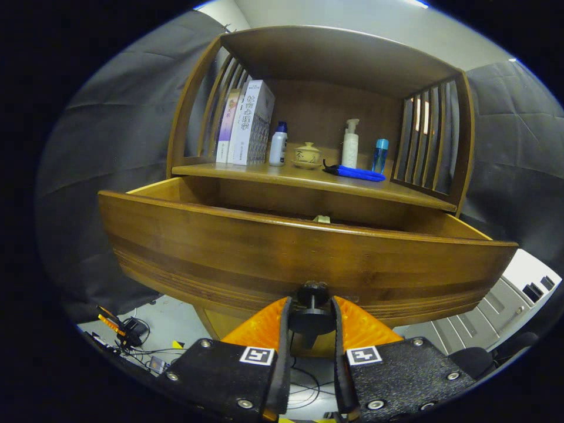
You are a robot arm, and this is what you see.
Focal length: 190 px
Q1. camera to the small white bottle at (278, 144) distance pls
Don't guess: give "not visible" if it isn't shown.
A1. around 464 mm

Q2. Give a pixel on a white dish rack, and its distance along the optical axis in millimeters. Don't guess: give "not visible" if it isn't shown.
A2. not visible

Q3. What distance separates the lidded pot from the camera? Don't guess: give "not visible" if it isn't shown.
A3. around 474 mm

